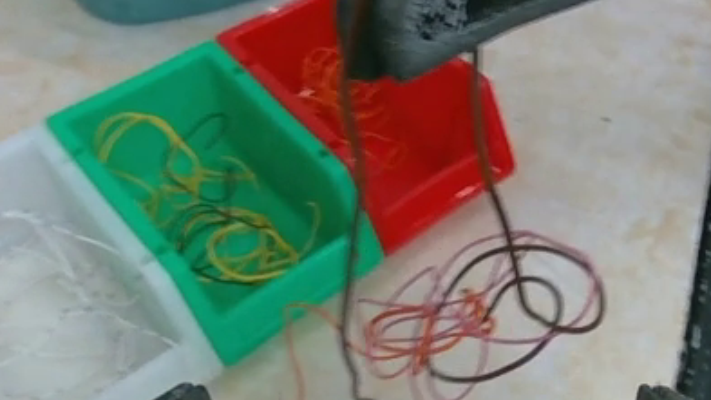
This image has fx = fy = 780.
Pick right or left: which way should the green plastic bin located at (198,89) move to be centred horizontally in this photo?
[a] left
[b] right
[b]
Fingers open to 30 cm. Is the green plastic bin located at (198,89) narrow enough for them?
[a] Yes
[b] No
[a]
